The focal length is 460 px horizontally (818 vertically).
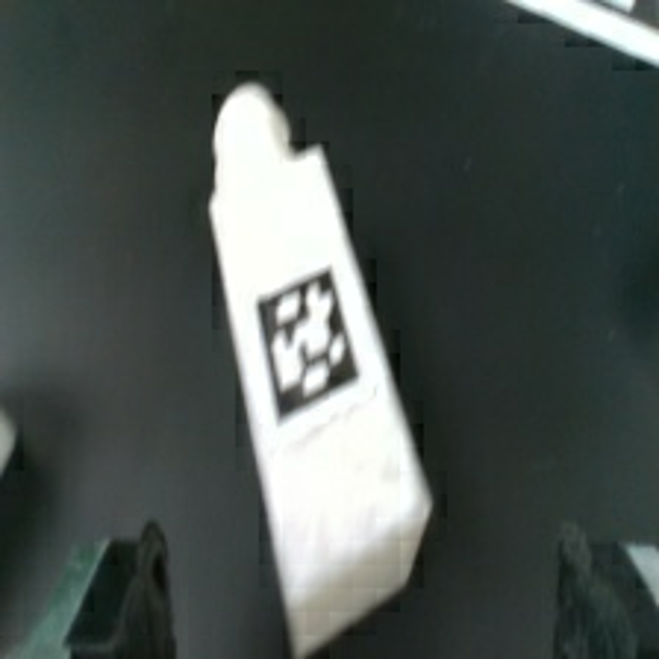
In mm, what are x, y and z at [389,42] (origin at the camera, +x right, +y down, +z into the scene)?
(22, -62, 182)

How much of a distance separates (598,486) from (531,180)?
63 mm

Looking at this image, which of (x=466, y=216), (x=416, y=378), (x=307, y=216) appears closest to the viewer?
(x=307, y=216)

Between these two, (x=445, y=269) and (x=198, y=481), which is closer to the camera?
(x=198, y=481)

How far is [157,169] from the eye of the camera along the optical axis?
15.8 cm

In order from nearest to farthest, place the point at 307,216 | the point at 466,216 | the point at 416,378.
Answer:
the point at 307,216 < the point at 416,378 < the point at 466,216

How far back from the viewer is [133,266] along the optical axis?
5.70 inches

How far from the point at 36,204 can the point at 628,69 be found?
0.706 feet

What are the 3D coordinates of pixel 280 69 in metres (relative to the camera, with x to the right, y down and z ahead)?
(-0.020, -0.054, 0.175)

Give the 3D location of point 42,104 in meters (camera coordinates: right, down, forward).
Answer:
(-0.103, -0.044, 0.165)

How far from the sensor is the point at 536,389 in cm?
13.6

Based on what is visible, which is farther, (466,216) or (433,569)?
(466,216)

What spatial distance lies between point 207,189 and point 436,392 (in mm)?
83

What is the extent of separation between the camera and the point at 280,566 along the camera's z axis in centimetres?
8.8

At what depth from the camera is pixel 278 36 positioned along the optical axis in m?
0.181

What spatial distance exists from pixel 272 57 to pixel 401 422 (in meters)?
0.112

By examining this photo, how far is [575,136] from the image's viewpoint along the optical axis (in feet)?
0.553

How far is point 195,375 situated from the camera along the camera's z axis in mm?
133

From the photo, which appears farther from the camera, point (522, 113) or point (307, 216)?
point (522, 113)

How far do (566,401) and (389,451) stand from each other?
68 millimetres

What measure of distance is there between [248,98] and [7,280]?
0.080m

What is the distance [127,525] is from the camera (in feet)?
0.392

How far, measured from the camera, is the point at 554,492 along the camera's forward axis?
126 millimetres
